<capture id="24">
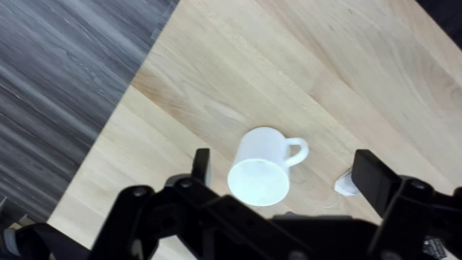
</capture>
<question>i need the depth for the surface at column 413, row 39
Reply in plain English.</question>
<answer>Estimated at 12.0in.</answer>
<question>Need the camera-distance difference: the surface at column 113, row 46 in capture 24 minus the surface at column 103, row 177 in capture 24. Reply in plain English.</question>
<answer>33.3in more distance.</answer>
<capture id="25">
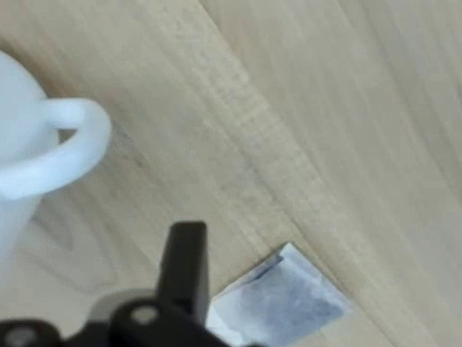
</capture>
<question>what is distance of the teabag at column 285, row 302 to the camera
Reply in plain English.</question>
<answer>Depth: 11.9in.</answer>
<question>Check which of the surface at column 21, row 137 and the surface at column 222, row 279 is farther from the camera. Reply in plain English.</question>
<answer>Farther: the surface at column 222, row 279</answer>
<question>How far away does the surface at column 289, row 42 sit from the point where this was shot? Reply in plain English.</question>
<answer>I'd estimate 10.2in.</answer>
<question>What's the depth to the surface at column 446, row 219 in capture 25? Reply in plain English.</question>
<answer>That's 11.5in.</answer>
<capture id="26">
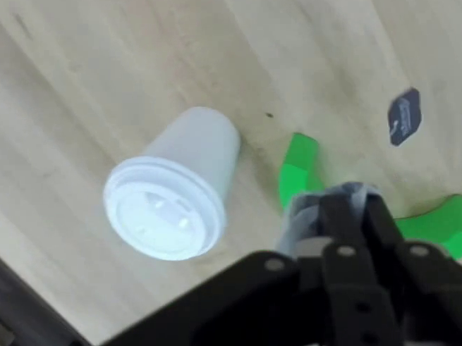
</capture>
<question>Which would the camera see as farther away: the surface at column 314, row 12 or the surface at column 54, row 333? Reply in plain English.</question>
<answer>The surface at column 54, row 333 lies farther out.</answer>
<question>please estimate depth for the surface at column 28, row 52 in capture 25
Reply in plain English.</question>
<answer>I'd estimate 10.5in.</answer>
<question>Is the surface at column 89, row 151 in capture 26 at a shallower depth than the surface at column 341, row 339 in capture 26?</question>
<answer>no</answer>
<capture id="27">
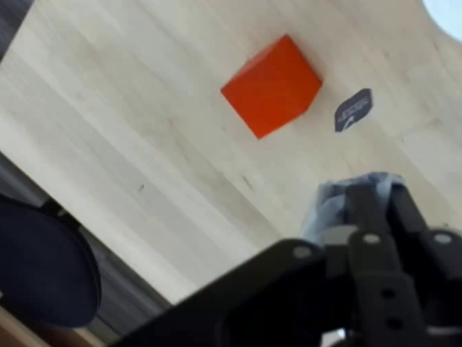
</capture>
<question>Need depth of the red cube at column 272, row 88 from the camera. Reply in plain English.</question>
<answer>Looks like 14.4in.</answer>
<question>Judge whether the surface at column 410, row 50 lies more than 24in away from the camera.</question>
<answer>no</answer>
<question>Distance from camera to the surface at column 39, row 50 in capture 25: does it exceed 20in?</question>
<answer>no</answer>
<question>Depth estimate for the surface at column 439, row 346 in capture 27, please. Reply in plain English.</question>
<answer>The depth is 3.5in.</answer>
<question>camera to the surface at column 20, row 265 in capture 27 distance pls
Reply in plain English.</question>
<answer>Roughly 58.6in from the viewpoint.</answer>
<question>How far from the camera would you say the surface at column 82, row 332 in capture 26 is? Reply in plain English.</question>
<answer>Its depth is about 25.2in.</answer>
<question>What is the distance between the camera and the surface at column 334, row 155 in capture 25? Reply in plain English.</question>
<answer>11.0in or so.</answer>
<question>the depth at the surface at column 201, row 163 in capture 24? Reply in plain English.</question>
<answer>Maybe 5.3in.</answer>
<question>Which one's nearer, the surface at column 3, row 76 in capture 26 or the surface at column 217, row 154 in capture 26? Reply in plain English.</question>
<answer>Going with the surface at column 217, row 154 in capture 26.</answer>
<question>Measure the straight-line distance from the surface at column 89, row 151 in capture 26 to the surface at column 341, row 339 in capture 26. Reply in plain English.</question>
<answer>Around 15.4in, point to point.</answer>
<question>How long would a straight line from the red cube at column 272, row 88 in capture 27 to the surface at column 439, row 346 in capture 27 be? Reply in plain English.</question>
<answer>Best guess: 11.6in.</answer>
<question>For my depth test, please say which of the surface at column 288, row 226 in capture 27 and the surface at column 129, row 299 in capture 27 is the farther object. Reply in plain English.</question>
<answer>The surface at column 129, row 299 in capture 27 is more distant.</answer>
